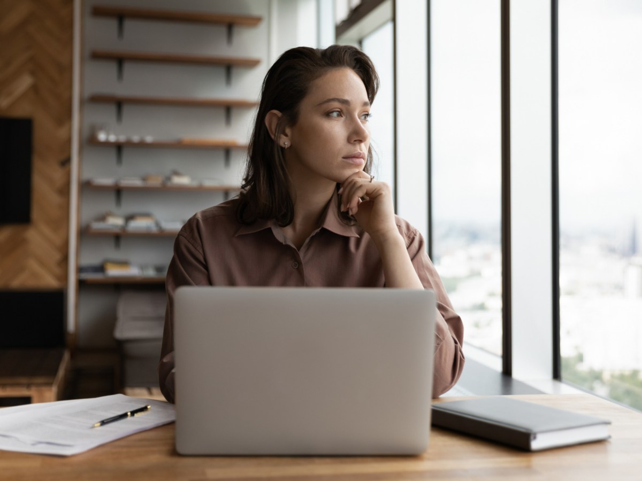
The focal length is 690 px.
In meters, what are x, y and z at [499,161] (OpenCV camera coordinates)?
(0.79, -0.35, 3.05)

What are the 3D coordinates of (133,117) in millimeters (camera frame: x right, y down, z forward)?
(-1508, -992, 5543)

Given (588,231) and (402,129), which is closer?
(588,231)

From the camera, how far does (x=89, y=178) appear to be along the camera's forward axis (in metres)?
5.46

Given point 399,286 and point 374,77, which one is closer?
point 399,286

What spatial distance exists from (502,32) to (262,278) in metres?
1.63

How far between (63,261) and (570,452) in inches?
196

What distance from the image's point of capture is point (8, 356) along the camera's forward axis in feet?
14.4

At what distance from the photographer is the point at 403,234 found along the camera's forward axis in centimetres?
168

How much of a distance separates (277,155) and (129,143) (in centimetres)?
375

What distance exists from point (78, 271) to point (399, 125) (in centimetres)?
292

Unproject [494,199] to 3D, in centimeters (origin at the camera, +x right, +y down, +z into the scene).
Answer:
(77, -18, 307)

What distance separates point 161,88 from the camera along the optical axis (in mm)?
5578

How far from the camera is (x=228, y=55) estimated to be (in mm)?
5730

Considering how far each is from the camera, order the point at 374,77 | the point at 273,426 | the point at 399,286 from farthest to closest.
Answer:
the point at 374,77
the point at 399,286
the point at 273,426

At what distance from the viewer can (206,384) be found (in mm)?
878

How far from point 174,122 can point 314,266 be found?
4.26 metres

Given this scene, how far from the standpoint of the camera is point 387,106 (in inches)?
177

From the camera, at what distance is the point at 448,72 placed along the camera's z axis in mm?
3652

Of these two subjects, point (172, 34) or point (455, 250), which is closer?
point (455, 250)

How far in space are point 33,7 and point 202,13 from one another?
1279mm

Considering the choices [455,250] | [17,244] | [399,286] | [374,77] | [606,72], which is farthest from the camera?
[17,244]

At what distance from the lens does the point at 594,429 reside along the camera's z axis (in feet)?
3.30
